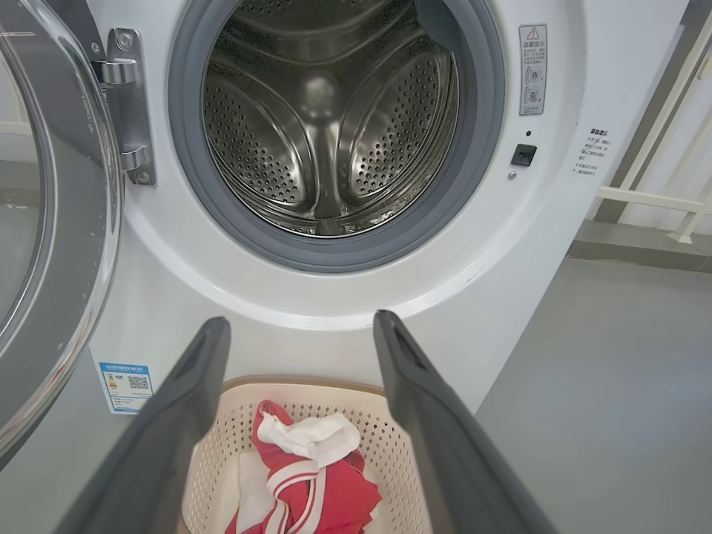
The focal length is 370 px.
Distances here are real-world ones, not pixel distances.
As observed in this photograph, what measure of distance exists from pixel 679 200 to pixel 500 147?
57.02 inches

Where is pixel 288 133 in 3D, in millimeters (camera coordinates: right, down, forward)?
(-116, -229, 602)

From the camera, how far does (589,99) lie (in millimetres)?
354

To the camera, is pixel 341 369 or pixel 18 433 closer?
pixel 18 433

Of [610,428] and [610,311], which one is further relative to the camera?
[610,311]

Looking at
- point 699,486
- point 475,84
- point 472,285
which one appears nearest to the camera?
point 475,84

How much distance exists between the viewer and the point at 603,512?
55.6 cm

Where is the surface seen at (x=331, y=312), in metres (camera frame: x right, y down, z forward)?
(-0.032, 0.059, 0.467)

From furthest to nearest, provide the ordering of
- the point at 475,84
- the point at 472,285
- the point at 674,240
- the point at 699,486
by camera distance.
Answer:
the point at 674,240
the point at 699,486
the point at 472,285
the point at 475,84

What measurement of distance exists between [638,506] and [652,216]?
4.320 feet

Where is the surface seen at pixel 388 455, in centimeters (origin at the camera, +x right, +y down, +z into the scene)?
(4.3, 25.8, 50.5)

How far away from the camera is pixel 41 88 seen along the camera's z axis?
0.190 metres

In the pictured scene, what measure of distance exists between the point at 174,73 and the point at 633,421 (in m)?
0.924

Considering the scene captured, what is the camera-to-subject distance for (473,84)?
0.351 m

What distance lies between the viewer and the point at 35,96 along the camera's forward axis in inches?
7.45

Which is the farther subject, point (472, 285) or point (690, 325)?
point (690, 325)

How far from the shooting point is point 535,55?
1.120 ft

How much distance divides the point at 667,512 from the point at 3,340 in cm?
85.1

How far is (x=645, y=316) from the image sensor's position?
1.079 meters

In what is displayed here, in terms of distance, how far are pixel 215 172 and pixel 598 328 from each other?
101.2 centimetres

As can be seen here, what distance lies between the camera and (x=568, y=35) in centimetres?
33.1

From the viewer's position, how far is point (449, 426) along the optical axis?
0.236ft

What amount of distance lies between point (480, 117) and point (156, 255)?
0.363 m
